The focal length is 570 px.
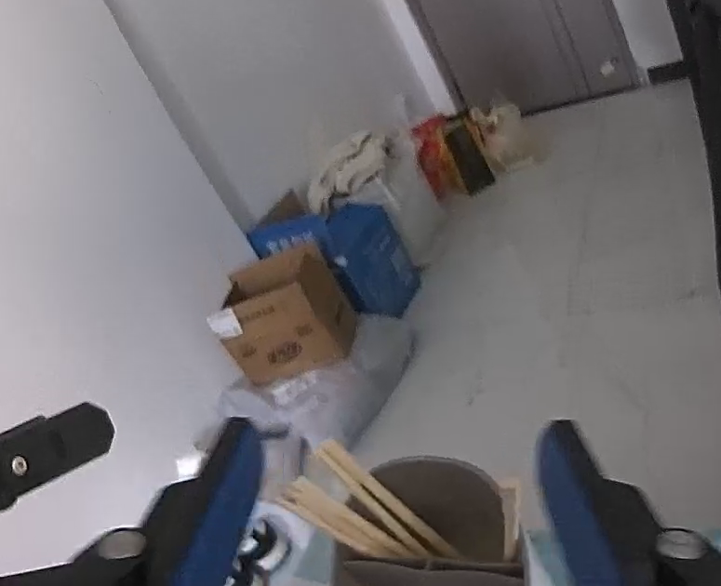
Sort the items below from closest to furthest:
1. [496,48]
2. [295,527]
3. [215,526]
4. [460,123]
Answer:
[215,526] < [295,527] < [460,123] < [496,48]

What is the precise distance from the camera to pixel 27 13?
0.997 meters

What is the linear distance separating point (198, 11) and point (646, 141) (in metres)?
1.473

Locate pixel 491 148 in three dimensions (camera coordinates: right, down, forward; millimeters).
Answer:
(465, -517, 1965)

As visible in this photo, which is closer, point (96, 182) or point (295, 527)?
point (295, 527)

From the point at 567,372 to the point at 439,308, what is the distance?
1.536 ft

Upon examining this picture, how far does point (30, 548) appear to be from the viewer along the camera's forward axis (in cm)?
89.4

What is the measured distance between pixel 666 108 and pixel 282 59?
54.93 inches

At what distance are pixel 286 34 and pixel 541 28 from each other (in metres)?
1.128

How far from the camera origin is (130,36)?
1255mm

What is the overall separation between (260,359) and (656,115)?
1.616m

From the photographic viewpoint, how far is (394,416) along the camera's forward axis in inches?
48.63

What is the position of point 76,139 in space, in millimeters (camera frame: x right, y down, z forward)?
(-621, -326, 1106)

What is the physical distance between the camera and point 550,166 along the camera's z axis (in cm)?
187.5

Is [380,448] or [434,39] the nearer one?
[380,448]

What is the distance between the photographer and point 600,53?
211.7 centimetres

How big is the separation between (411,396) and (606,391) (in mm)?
441

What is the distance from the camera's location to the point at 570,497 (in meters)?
0.098

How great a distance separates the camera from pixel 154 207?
4.130 feet

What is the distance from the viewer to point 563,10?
2071 millimetres

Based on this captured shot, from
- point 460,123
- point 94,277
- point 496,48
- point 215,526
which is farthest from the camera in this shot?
point 496,48

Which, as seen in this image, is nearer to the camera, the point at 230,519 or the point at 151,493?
the point at 230,519

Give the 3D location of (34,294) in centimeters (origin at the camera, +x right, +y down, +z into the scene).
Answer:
(-64.5, 0.6, 100.4)
